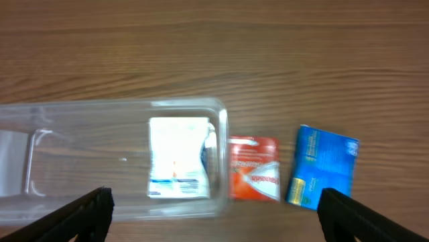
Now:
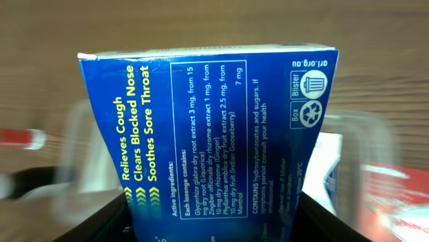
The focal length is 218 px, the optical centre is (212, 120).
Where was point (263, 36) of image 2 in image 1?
[153, 43]
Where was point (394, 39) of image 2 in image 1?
[251, 43]
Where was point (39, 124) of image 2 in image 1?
out of view
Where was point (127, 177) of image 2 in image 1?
moved
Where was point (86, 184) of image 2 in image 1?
out of view
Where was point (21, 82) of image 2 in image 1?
out of view
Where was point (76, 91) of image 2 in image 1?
out of view
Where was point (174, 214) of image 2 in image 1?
moved
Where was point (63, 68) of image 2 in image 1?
out of view
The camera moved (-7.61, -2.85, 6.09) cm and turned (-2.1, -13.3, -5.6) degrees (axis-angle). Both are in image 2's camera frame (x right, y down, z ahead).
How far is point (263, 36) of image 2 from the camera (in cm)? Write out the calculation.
Match in image 1: (153, 43)
Lens distortion: small
With the camera's turn undone = (153, 43) rotated by (2.1, 13.3, 5.6) degrees = (212, 34)
Shift in x = 212 - 263 = -51 px
Pixels from centre = 212 - 212 = 0 px
Depth = (focal length * move right - pixels from centre * move ahead) / shift = (218 * (-7.61) - 0 * 6.09) / (-51) = (-1658.98 - 0) / (-51) = -1658.98 / (-51) = 32.5 cm
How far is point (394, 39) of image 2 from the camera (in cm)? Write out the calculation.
Match in image 1: (251, 43)
Lens distortion: small
With the camera's turn undone = (251, 43) rotated by (2.1, 13.3, 5.6) degrees = (316, 35)
Shift in x = 316 - 394 = -78 px
Pixels from centre = 316 - 212 = 104 px
Depth = (focal length * move right - pixels from centre * move ahead) / shift = (218 * (-7.61) - 104 * 6.09) / (-78) = (-1658.98 - 633.36) / (-78) = -2292.34 / (-78) = 29.4 cm
